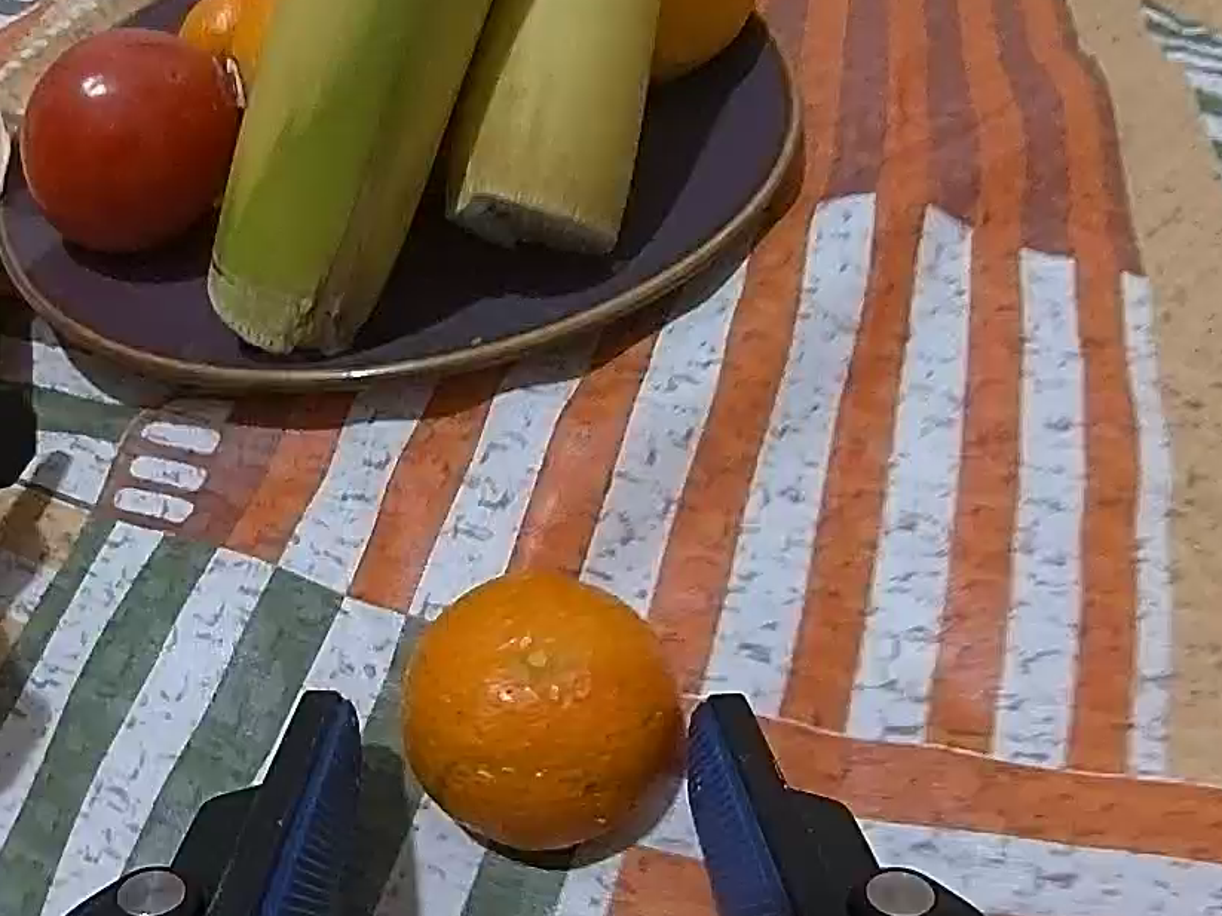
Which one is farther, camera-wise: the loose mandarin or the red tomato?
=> red tomato
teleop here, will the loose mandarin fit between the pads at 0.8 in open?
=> nope
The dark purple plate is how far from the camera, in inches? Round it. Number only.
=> 7
